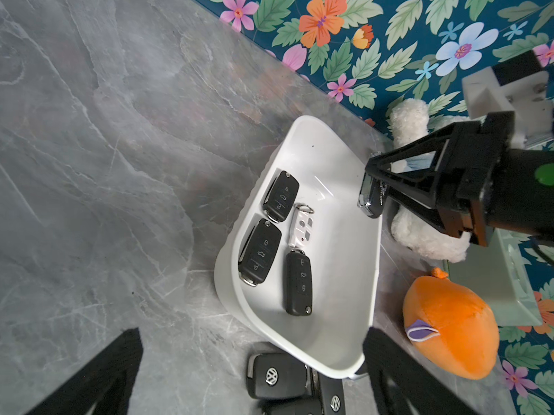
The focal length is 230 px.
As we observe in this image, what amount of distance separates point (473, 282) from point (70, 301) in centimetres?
64.4

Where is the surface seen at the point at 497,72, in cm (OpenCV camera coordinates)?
(17.5, -10.1, 20.3)

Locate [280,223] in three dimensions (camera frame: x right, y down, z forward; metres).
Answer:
(0.003, 0.019, 0.291)

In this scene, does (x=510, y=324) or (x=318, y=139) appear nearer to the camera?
(x=318, y=139)

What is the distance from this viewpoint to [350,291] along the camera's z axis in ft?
0.90

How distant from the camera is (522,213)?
154 millimetres

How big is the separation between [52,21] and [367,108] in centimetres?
55.5

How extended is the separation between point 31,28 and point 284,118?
0.966ft

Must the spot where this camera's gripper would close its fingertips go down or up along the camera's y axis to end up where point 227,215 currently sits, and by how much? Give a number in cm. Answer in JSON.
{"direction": "up", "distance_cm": 4.3}

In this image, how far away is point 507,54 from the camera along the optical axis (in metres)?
0.48

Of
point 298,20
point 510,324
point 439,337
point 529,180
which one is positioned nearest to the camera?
point 529,180

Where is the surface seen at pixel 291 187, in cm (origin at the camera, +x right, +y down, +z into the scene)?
(1.7, -2.4, 30.0)

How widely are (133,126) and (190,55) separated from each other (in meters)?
0.14

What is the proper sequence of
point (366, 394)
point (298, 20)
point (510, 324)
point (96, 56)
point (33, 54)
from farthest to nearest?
point (510, 324) > point (298, 20) > point (366, 394) > point (96, 56) > point (33, 54)

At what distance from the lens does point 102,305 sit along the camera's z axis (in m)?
0.16

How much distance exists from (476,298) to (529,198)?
0.830 feet

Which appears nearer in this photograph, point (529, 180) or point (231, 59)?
point (529, 180)

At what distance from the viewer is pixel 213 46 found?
32.8 cm

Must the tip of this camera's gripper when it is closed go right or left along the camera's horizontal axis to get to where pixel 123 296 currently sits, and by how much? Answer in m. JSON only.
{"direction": "left", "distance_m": 0.113}

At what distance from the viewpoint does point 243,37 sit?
37.6 centimetres

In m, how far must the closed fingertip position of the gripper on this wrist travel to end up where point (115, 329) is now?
0.14

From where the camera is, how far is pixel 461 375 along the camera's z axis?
1.045 ft

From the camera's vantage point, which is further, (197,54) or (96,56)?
(197,54)

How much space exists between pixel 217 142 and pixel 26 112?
0.17 metres

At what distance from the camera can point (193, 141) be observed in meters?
0.26

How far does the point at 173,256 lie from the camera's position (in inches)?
8.03

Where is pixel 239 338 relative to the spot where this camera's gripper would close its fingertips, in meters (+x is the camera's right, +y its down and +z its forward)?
(-0.028, 0.066, 0.123)
